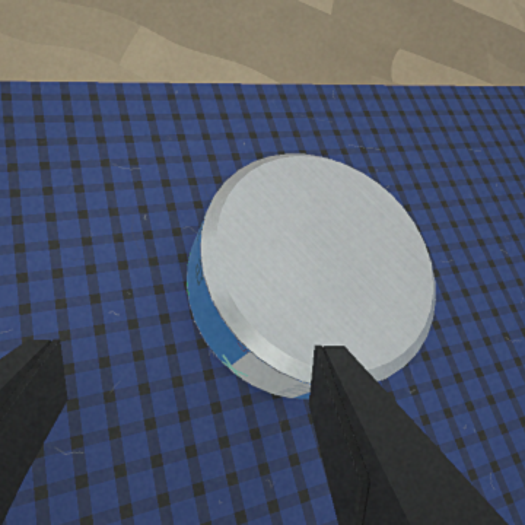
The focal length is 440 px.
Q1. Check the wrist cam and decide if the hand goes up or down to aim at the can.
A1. up

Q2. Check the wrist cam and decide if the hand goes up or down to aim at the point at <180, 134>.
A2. up

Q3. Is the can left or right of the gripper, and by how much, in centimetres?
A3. right: 3.5 cm

